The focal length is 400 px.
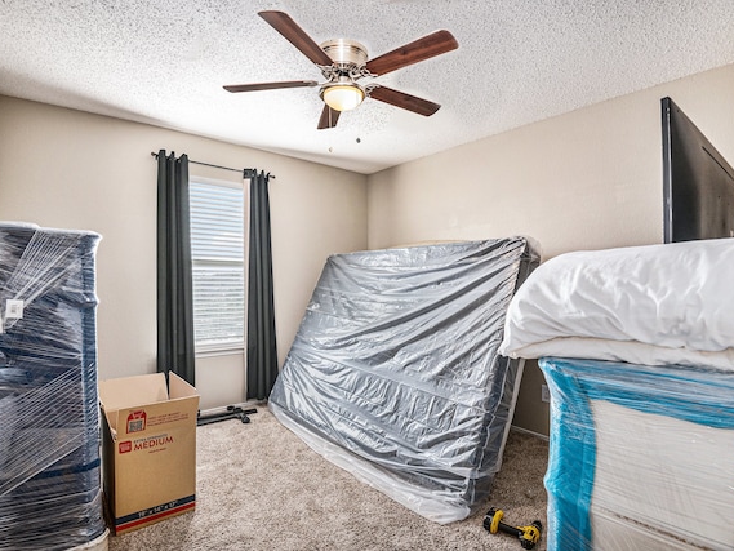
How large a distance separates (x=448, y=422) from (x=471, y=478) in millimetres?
328

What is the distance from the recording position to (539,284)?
1250 millimetres

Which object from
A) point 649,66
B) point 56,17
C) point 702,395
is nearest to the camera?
point 702,395

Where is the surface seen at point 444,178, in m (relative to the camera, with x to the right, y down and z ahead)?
(0.74, -0.94, 3.85)

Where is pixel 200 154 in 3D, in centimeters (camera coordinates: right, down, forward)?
(-147, -107, 345)

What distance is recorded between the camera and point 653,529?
100cm

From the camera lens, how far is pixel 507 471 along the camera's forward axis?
2.49 meters

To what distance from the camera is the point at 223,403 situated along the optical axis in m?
3.56

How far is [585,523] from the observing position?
1093 millimetres

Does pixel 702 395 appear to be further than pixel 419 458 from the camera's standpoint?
No

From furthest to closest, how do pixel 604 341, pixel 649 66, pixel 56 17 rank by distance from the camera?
pixel 649 66 > pixel 56 17 > pixel 604 341

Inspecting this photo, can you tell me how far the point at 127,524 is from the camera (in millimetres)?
1887

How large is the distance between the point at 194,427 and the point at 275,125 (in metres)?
2.30

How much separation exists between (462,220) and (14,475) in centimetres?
340

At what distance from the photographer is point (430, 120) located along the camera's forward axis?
10.2 ft

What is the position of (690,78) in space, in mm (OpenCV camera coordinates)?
(1964, -1200, 2465)

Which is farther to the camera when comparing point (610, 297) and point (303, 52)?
point (303, 52)

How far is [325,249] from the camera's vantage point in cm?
431

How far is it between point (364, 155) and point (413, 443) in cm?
274

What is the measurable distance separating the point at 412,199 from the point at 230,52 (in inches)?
95.1

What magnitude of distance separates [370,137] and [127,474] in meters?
2.93

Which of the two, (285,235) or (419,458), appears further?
(285,235)

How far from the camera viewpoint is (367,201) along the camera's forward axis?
4.71m
